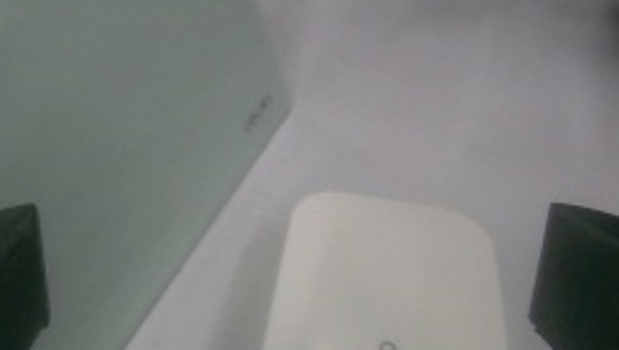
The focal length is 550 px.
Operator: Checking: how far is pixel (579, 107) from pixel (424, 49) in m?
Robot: About 0.073 meters apart.
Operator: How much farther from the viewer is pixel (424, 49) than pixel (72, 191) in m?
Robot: Around 0.138 meters, I think.
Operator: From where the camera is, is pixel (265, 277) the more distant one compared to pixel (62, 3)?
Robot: Yes
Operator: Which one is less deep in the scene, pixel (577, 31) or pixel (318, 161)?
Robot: Pixel (318, 161) is in front.
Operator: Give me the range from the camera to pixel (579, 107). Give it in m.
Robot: It's 0.259 meters away.
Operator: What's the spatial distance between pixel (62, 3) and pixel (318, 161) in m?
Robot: Around 0.118 meters, point to point.
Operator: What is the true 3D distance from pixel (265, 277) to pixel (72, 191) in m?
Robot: 0.073 meters or so.
